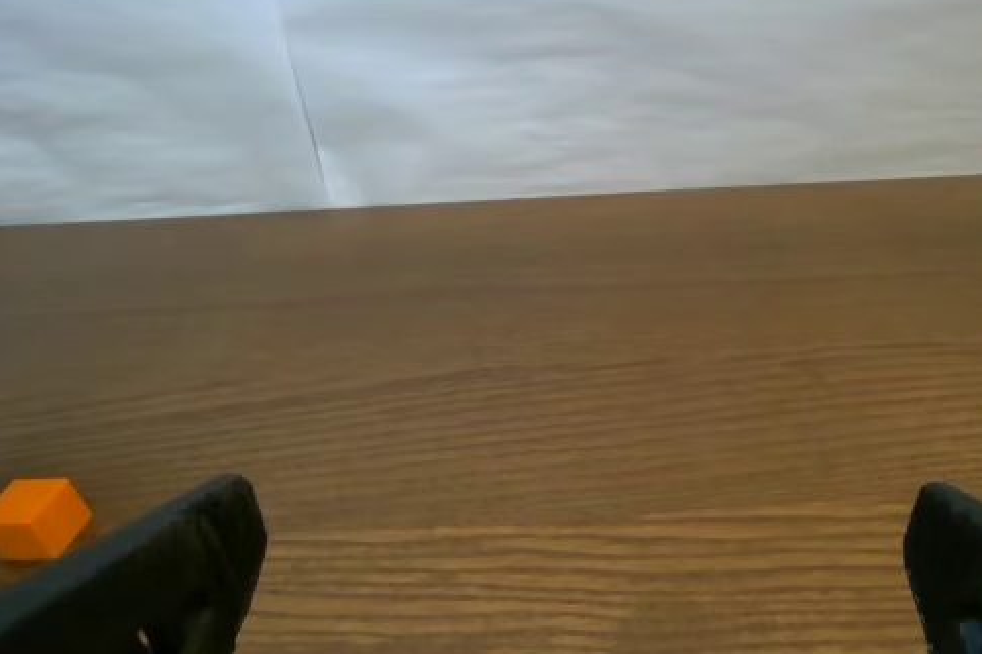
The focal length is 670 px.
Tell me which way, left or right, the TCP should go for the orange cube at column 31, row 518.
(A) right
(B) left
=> (B)
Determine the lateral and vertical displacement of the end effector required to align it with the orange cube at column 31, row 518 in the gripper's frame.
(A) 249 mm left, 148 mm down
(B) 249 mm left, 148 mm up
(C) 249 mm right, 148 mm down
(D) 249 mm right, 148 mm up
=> (A)
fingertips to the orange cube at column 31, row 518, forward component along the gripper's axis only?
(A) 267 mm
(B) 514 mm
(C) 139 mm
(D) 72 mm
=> (C)
